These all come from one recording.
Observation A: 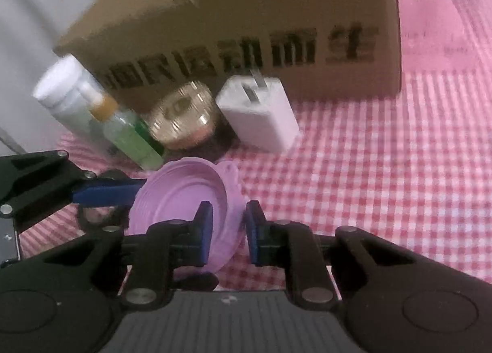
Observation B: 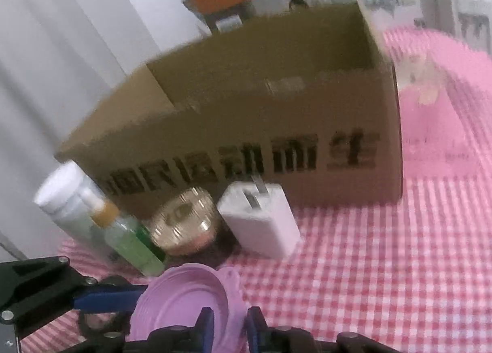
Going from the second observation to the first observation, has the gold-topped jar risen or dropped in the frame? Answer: risen
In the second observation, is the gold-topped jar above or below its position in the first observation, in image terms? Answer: below
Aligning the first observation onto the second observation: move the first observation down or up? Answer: down
